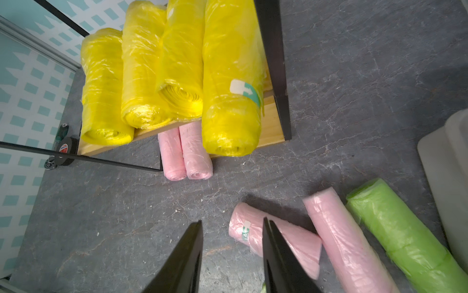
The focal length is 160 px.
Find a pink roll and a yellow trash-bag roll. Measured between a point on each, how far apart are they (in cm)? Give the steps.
Pink roll: at (363, 275), depth ≈ 19.6 cm
Yellow trash-bag roll: at (104, 130), depth ≈ 17.8 cm
Gap across the image ≈ 33.7 cm
Depth gap = 19.6 - 17.8 = 1.8 cm
Distance = √(gap across the image² + depth gap²) = √(33.7² + 1.8²) = 33.7 cm
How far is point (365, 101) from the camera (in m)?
0.29
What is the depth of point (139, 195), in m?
0.40
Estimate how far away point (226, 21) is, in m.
0.14
